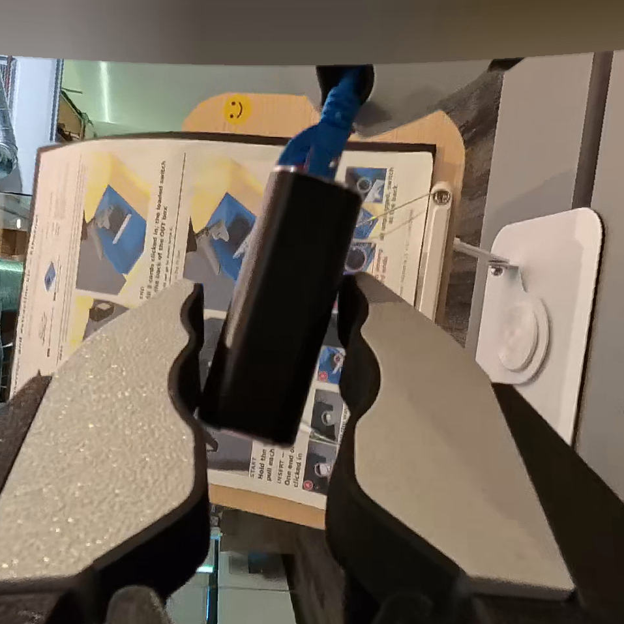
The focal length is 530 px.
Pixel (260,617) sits 4.602 m from the camera.
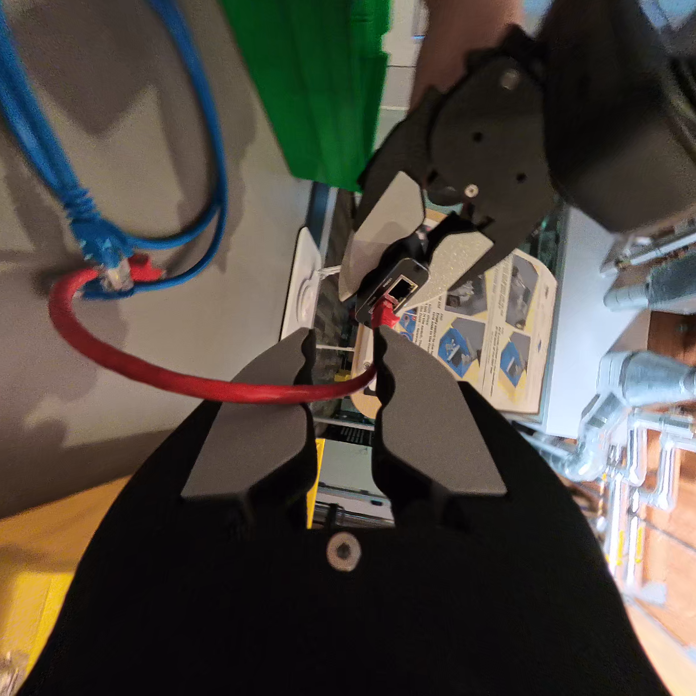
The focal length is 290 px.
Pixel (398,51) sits 2.687 m from the camera.
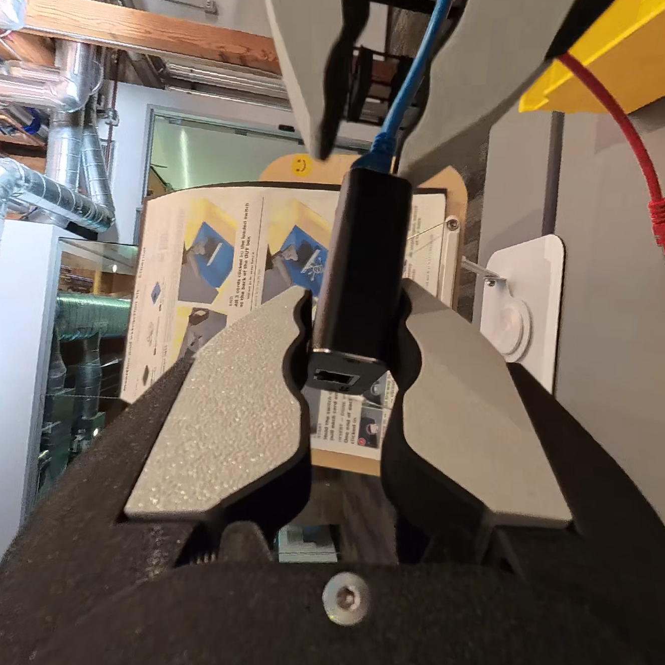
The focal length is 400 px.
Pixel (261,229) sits 0.457 m from the camera.
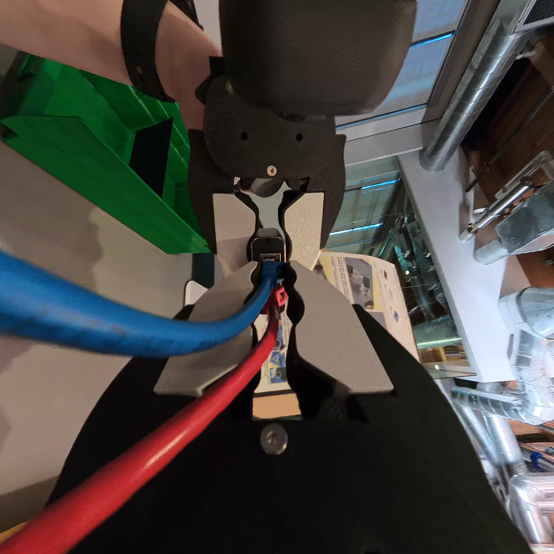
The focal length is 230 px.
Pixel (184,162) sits 0.490 m from the camera.
